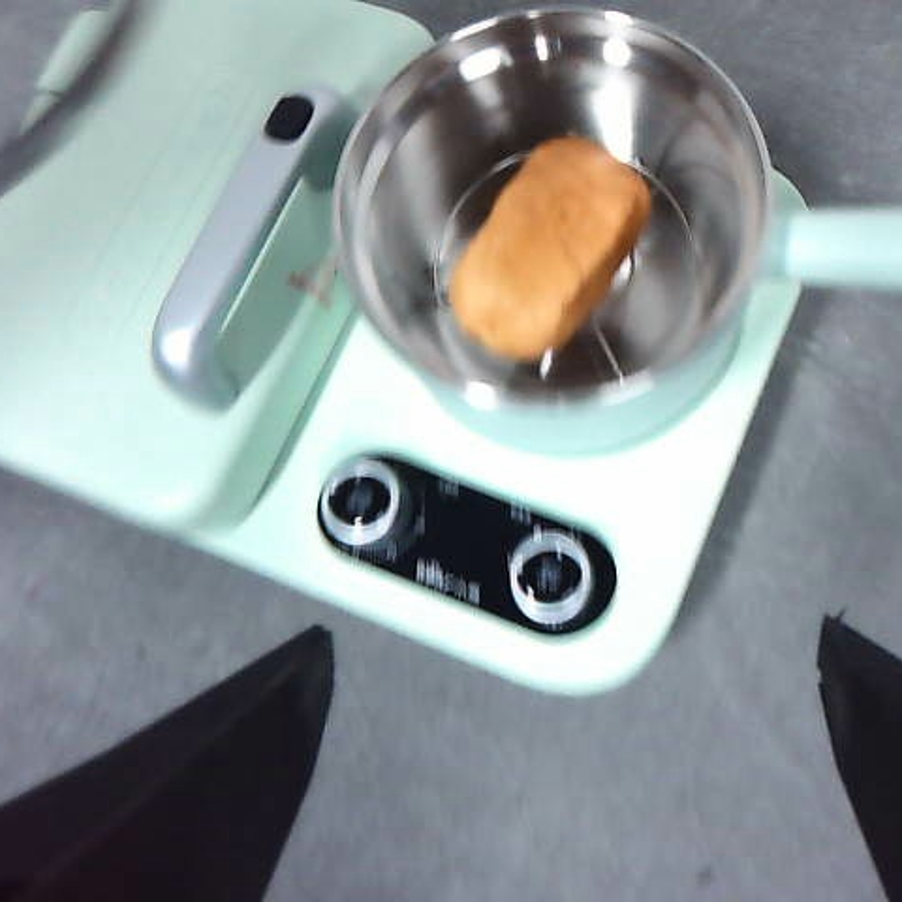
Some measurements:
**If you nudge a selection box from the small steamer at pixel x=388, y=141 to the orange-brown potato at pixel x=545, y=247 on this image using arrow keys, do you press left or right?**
right

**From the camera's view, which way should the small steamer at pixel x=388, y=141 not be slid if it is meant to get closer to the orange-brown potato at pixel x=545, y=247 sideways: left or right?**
left

